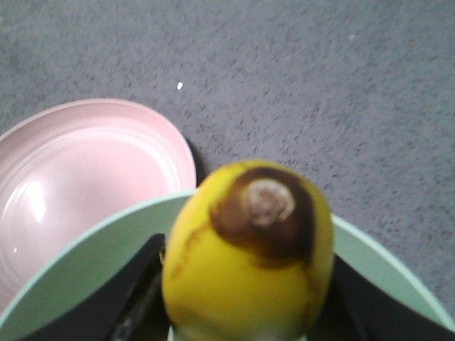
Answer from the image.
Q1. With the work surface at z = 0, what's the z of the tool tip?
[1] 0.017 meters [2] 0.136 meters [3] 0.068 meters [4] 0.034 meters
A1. [2] 0.136 meters

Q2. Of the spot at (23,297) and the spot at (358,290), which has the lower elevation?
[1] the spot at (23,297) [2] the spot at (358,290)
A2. [1] the spot at (23,297)

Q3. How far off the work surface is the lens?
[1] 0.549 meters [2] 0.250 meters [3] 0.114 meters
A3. [2] 0.250 meters

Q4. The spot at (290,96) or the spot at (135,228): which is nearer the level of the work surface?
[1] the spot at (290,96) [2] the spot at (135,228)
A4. [1] the spot at (290,96)

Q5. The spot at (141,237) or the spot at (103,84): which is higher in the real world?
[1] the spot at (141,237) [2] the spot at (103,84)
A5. [1] the spot at (141,237)

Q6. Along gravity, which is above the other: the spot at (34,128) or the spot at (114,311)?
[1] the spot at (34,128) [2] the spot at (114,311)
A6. [2] the spot at (114,311)

